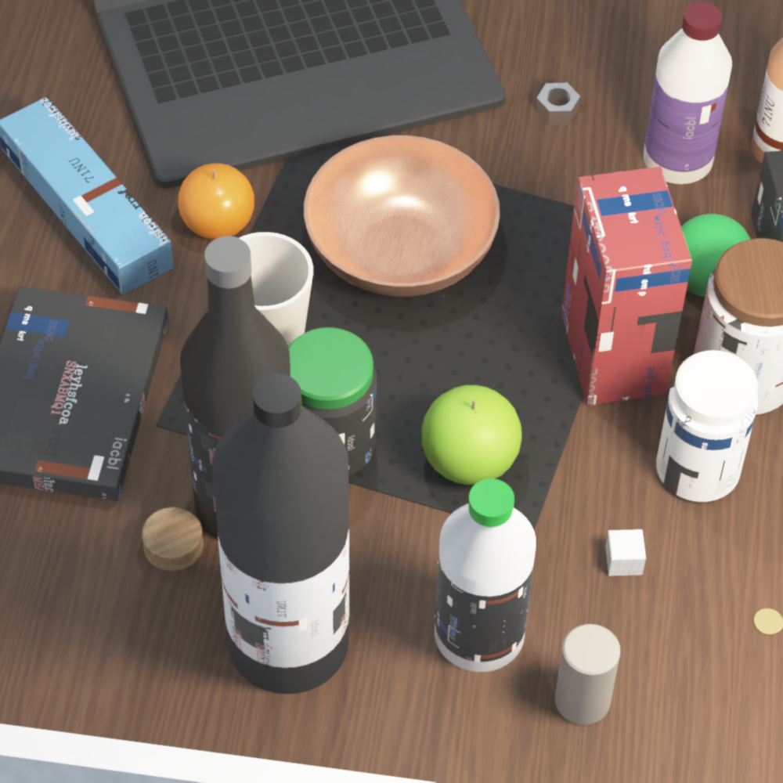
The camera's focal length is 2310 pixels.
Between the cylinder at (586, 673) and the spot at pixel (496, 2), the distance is 72 centimeters.
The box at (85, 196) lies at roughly 187 centimeters from the camera.
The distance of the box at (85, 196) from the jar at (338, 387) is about 33 centimeters.
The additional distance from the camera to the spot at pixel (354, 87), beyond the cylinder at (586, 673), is 40 centimeters.
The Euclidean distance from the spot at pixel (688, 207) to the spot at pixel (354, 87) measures 30 centimeters.
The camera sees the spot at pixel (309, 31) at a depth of 202 centimeters.
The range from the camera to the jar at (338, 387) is 168 centimeters.
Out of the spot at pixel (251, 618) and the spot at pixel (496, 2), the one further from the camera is the spot at pixel (496, 2).
